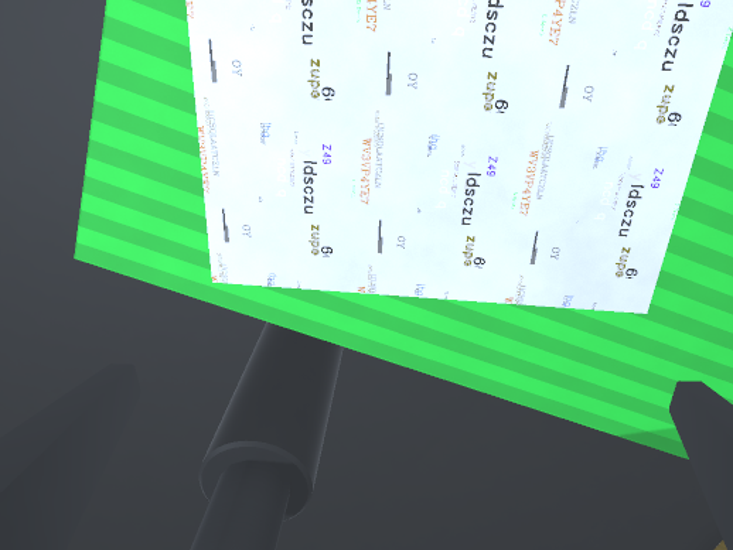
The camera is separated from the spot at pixel (495, 277) by 14.9 in.
The distance from the camera to the spot at pixel (207, 334) is 50.7 in.
Of the spot at pixel (195, 207) and the spot at pixel (546, 489), the one sitting further away is the spot at pixel (546, 489).
Measured from the camera, the spot at pixel (225, 178) is 14.3 in away.
Relative to the camera, the spot at pixel (610, 414) sits at a depth of 16.6 in.
Along the camera's viewing axis, the spot at pixel (235, 495) is 16.2 in out.
Straight-line distance, the spot at pixel (546, 489) to the spot at pixel (235, 495): 47.6 in.
